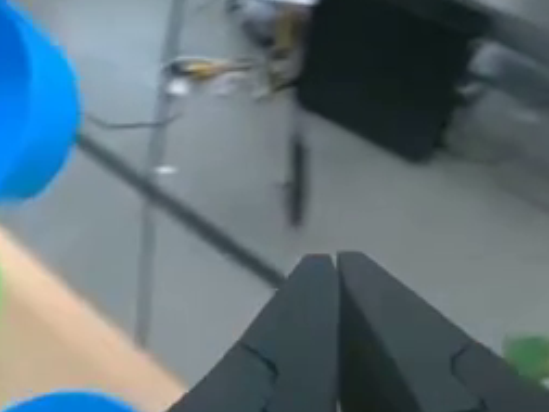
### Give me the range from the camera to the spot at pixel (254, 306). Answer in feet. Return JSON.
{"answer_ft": 6.4}

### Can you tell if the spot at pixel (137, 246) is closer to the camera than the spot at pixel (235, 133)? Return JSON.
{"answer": true}

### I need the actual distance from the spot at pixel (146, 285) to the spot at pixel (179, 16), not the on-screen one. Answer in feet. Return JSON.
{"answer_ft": 5.5}

